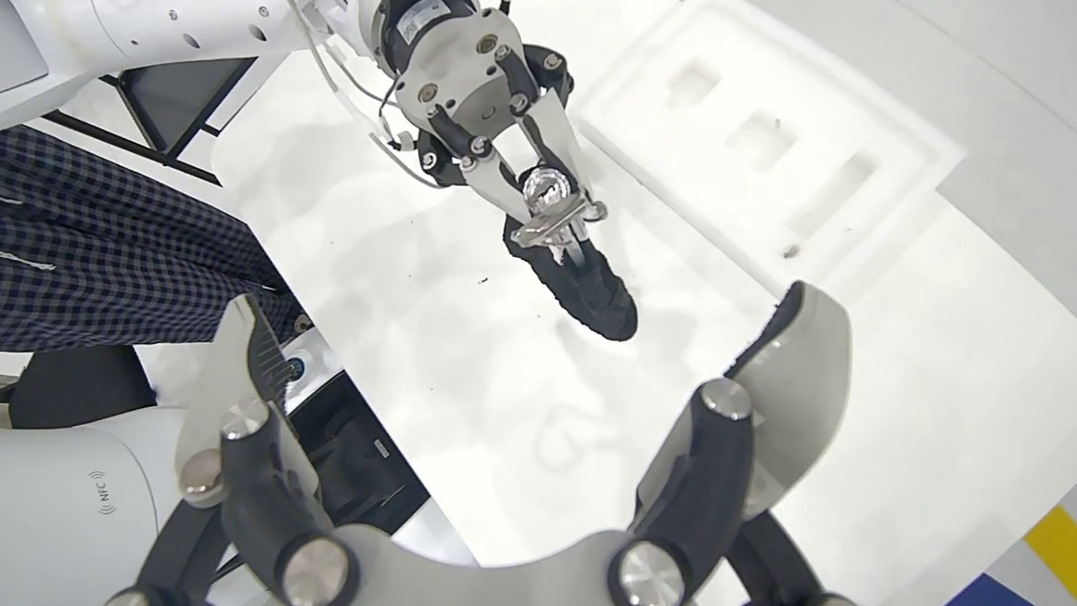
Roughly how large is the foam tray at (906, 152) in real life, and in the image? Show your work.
Actual size: about 31.3 cm
Opposite edges: (644, 37), (890, 241)
Size in the image = sqrt((890 - 644)^2 + (241 - 37)^2) = 320 px
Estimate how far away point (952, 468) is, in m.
0.372
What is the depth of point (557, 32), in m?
0.544
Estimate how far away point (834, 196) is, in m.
0.406
